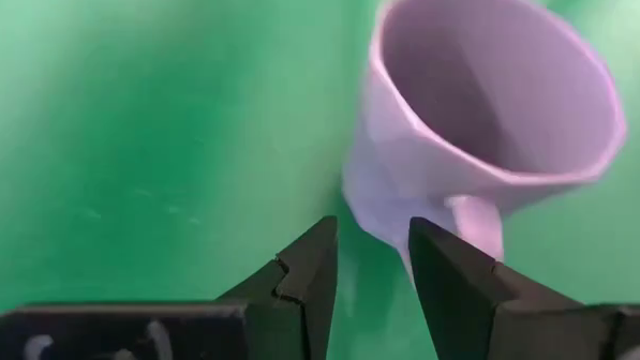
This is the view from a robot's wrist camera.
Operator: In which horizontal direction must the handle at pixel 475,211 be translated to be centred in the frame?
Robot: left
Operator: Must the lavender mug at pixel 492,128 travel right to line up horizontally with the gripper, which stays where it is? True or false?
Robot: false
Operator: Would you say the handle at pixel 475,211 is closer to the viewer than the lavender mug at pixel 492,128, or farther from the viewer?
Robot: closer
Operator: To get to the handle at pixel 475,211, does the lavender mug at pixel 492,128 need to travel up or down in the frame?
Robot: down
